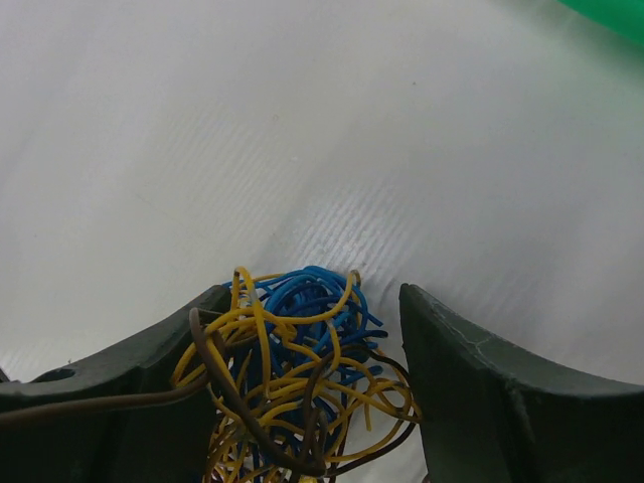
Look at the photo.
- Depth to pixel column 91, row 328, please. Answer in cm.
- ~21.0 cm
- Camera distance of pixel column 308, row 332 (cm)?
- ~13.8 cm
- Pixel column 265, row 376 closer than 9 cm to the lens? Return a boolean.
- false
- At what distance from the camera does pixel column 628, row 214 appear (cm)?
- ~14.5 cm
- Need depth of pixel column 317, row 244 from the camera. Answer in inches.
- ~7.0 in
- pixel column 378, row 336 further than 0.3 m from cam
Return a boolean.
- false
